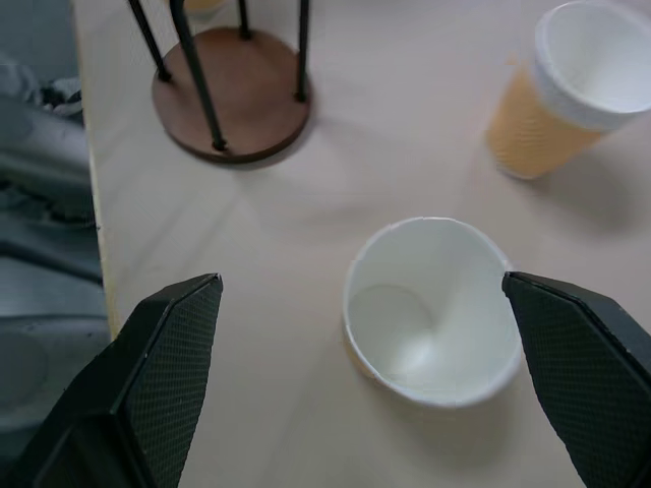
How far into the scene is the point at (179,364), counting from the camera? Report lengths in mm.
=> 75 millimeters
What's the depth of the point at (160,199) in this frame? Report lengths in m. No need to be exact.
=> 0.25 meters
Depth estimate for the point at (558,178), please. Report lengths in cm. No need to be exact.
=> 28 centimeters
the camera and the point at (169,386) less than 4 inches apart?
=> yes
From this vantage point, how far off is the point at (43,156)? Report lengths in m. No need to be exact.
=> 0.41 meters
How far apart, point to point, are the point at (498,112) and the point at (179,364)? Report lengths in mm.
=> 254 millimeters
